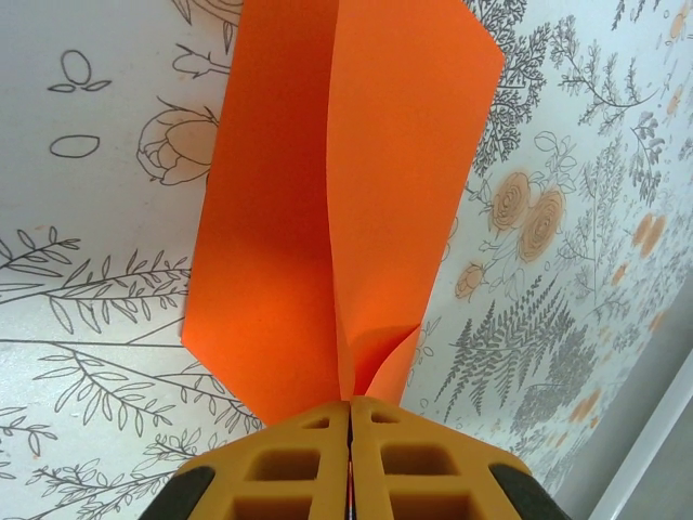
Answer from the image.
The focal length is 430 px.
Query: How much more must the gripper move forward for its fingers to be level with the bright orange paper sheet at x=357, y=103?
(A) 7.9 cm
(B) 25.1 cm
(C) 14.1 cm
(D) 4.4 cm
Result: D
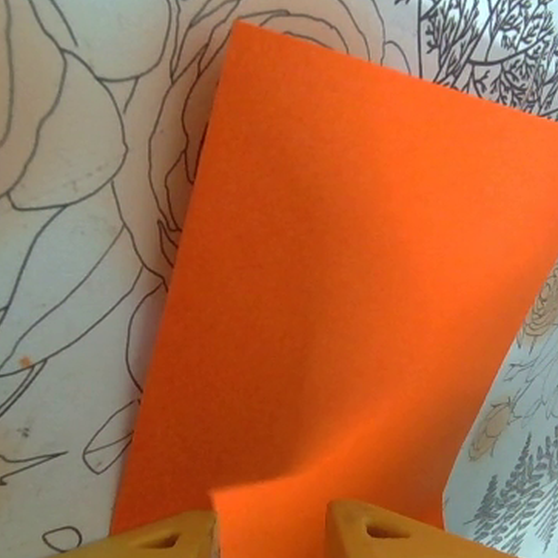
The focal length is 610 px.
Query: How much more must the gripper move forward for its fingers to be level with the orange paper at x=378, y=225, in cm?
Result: 1.4 cm.
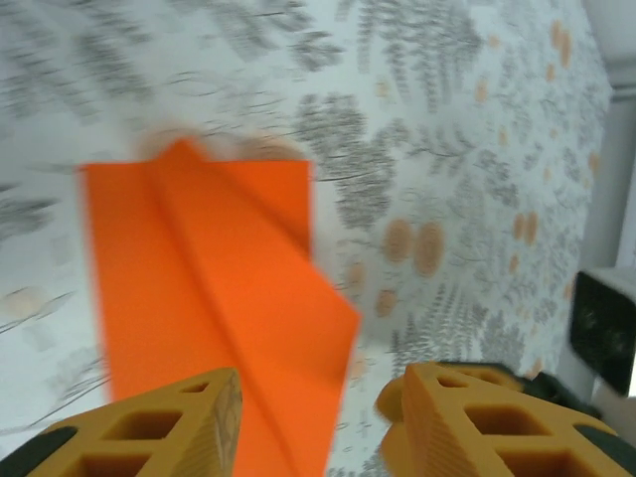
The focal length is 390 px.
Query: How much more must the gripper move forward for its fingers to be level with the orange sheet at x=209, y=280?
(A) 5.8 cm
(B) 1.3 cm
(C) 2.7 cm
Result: A
